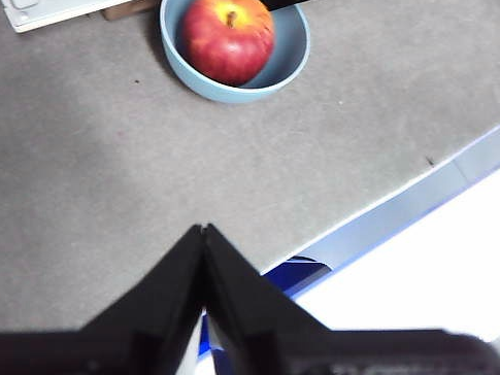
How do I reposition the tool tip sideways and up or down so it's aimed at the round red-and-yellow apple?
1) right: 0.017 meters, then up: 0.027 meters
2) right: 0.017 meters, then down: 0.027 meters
1

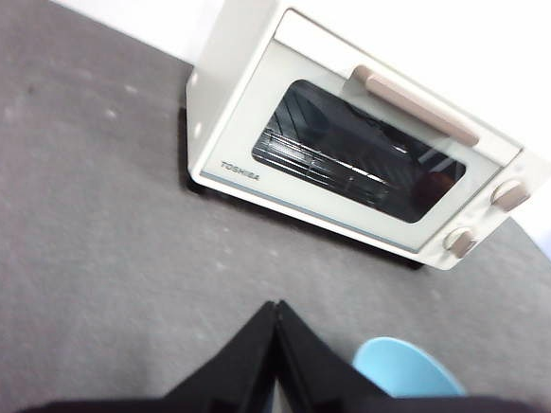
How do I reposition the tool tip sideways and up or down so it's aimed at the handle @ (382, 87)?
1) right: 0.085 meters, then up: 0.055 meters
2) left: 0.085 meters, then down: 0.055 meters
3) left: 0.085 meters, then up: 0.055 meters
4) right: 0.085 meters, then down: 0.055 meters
1

